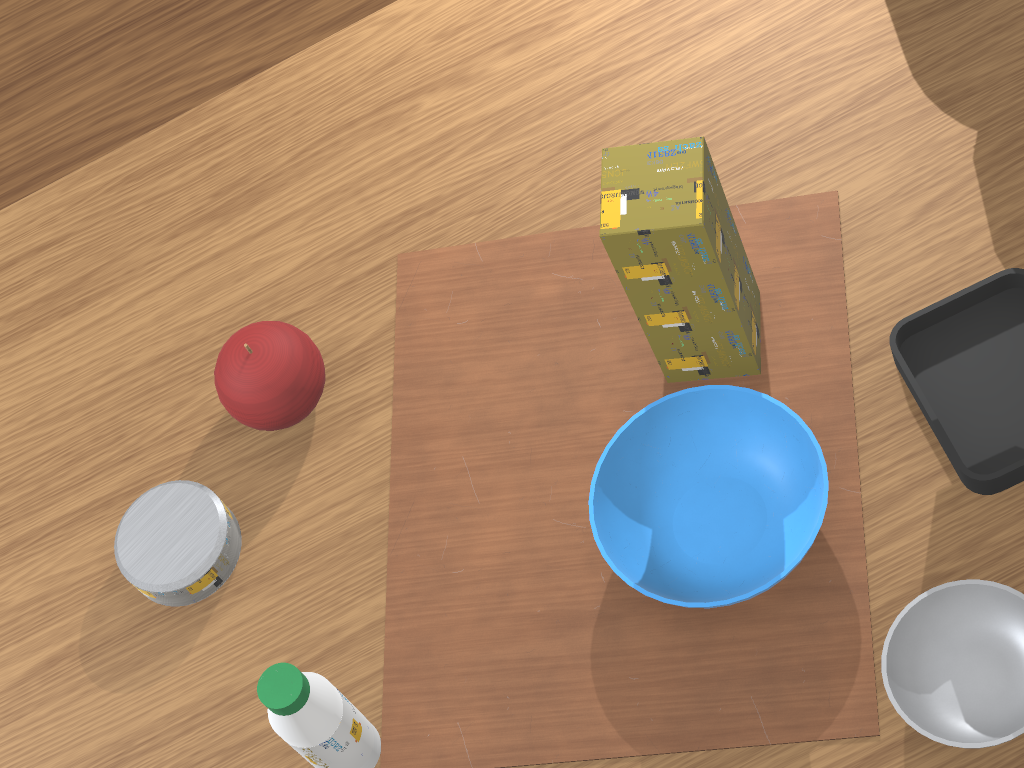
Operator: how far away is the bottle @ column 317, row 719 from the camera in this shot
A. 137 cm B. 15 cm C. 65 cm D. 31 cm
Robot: A. 137 cm
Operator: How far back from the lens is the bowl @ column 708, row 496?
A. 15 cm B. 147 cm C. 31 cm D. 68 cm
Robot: B. 147 cm
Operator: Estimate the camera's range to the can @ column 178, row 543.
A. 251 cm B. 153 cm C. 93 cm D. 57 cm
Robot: B. 153 cm
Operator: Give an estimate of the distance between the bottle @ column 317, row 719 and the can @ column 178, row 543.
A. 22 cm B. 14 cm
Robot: A. 22 cm
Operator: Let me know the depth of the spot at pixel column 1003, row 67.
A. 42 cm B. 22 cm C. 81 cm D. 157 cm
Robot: D. 157 cm
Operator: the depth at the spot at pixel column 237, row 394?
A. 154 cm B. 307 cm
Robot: A. 154 cm
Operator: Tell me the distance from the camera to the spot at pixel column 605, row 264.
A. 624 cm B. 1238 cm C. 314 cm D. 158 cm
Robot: D. 158 cm
